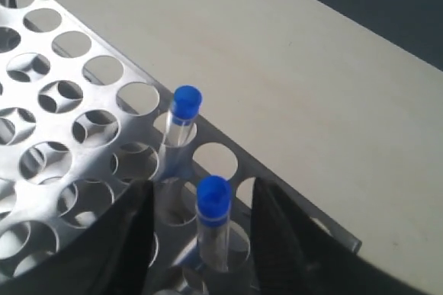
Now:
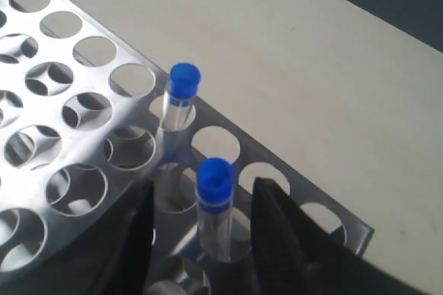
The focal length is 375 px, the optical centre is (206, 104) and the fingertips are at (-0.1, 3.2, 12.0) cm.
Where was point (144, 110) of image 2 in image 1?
[148, 126]
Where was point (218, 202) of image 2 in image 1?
[216, 216]
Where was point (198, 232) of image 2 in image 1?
[198, 243]
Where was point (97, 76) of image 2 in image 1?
[105, 94]
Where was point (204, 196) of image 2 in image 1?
[203, 211]
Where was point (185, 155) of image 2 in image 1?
[186, 170]
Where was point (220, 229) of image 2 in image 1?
[218, 240]
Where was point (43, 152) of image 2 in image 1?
[51, 165]
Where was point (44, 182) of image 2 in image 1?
[56, 195]
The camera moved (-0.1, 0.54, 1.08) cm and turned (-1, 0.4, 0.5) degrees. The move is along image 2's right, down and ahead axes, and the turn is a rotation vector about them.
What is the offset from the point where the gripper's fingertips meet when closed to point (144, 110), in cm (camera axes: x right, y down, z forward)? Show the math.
Match in image 1: (148, 126)
Lens distortion: small, but the point shifts too little to triangulate reliably
Depth by eye ≈ 17.1 cm
Right of the camera = (x - centre x) * depth / focal length = (144 - 206) * 17.1 / 375 = -2.8 cm
Down from the camera = (y - centre y) * depth / focal length = (110 - 104) * 17.1 / 375 = 0.3 cm
Offset = (right, down, depth) - fingertips = (-2.8, 0.3, 17.1) - (-0.1, 3.2, 12.0) = (-2.7, -2.9, 5.1) cm
Between the fingers? no
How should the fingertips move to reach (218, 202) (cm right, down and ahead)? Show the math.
Match in image 1: (216, 216)
Lens distortion: small
With the camera's turn undone = (216, 216) rotated by (1, -0.4, -0.5) degrees = (214, 209)
Parallax in y = 209 - 202 = 7 px, too small to triangulate
Depth by eye ≈ 11.8 cm
Right of the camera = (x - centre x) * depth / focal length = (218 - 206) * 11.8 / 375 = 0.4 cm
Down from the camera = (y - centre y) * depth / focal length = (202 - 104) * 11.8 / 375 = 3.1 cm
Offset = (right, down, depth) - fingertips = (0.4, 3.1, 11.8) - (-0.1, 3.2, 12.0) = (0.5, -0.1, -0.2) cm
Between the fingers? yes
